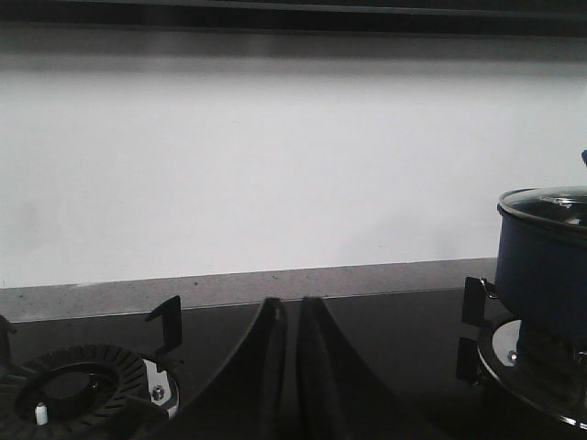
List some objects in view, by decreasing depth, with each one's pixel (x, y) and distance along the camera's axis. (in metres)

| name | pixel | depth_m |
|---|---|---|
| dark blue cooking pot | [541, 276] | 0.339 |
| black gas stove | [8, 380] | 0.329 |

